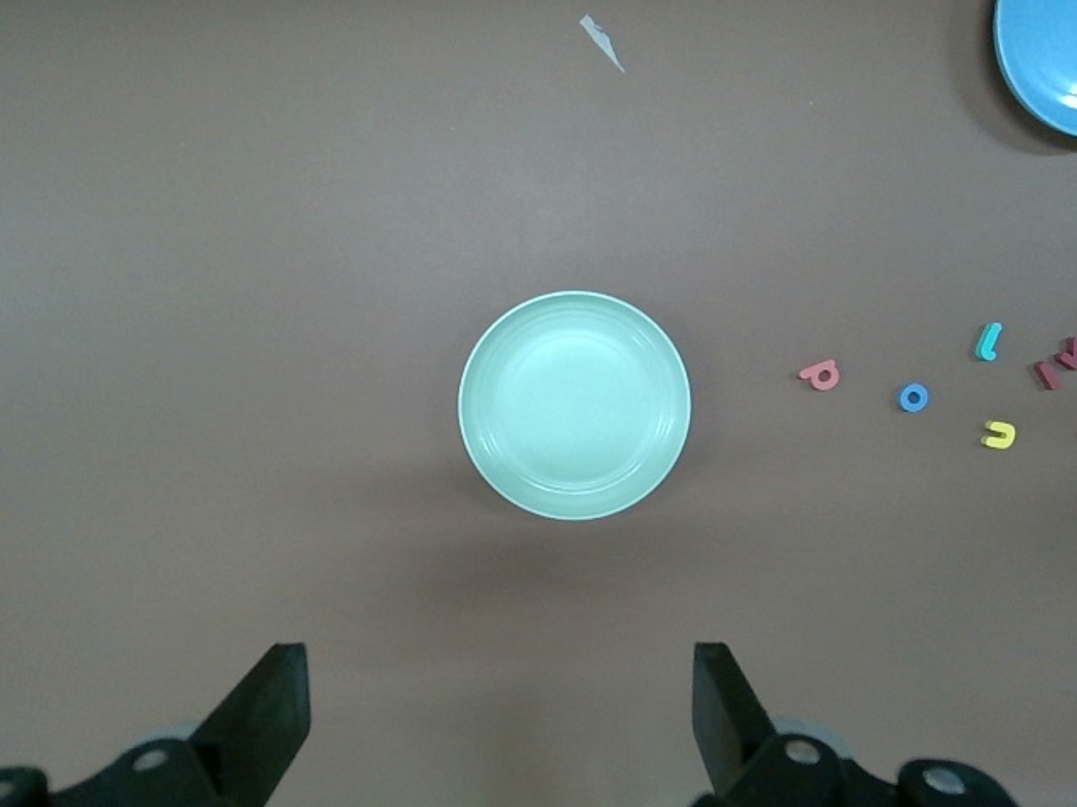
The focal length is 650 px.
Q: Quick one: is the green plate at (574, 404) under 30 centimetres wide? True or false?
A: true
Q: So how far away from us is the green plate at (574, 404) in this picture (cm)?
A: roughly 57.5 centimetres
